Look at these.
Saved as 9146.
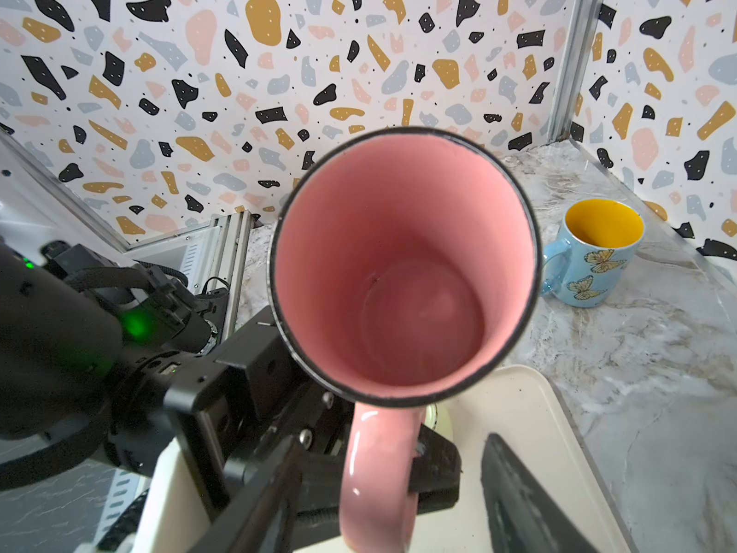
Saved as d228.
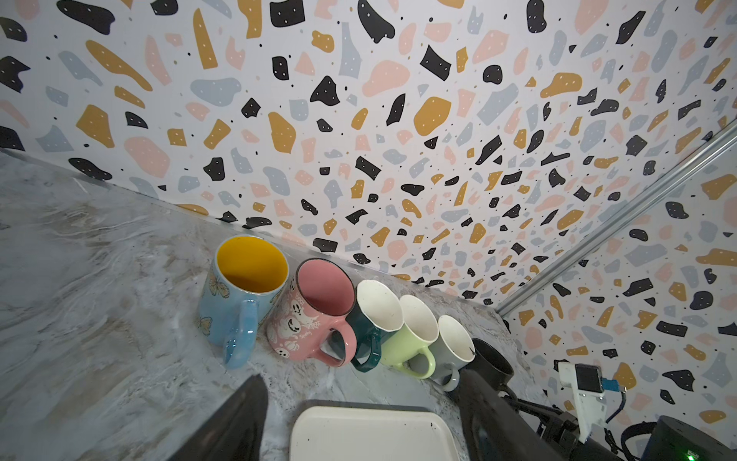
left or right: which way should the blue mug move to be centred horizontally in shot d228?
right
